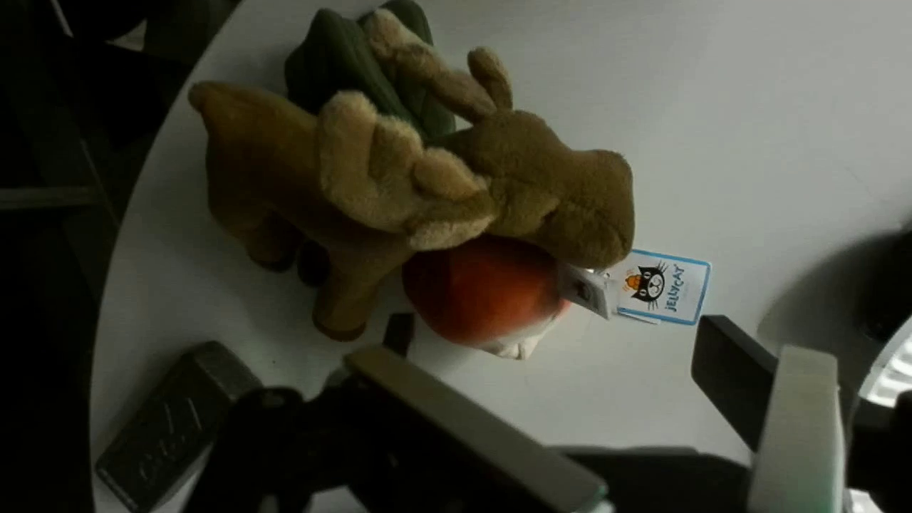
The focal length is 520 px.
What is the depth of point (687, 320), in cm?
26.3
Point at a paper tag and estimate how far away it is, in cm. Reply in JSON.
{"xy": [663, 280], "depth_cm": 26.2}
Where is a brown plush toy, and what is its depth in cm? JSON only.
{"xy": [333, 179], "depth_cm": 16.8}
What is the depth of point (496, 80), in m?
0.192
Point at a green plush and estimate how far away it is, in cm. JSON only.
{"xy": [330, 66], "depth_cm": 24.7}
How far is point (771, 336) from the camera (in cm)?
25.4
